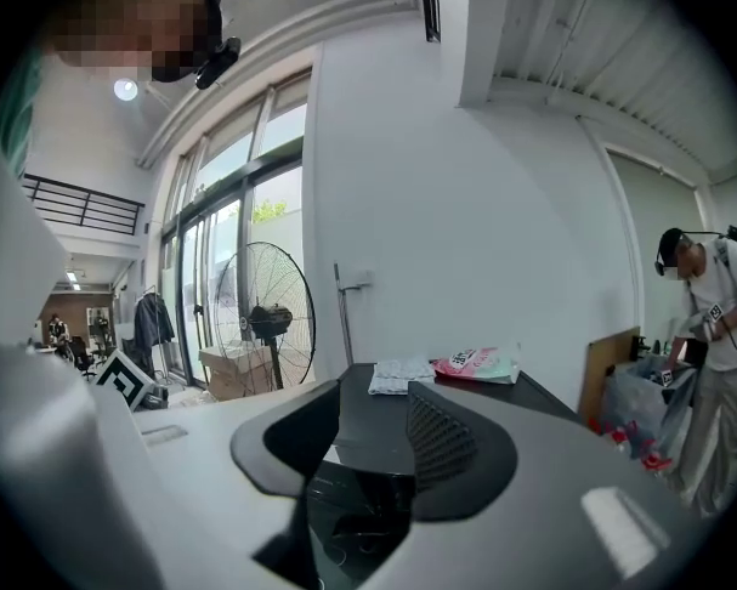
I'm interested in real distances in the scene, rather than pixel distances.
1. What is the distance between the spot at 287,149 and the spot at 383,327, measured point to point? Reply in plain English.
They're about 181.5 centimeters apart.
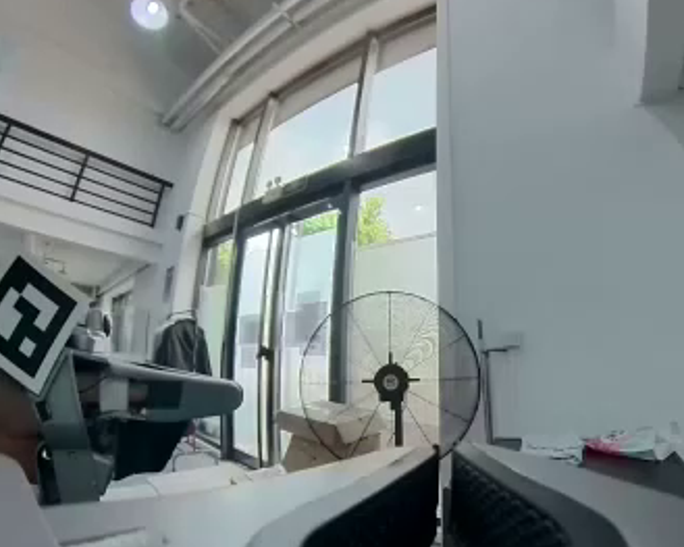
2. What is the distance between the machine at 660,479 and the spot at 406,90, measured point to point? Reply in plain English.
They're about 294.2 centimeters apart.
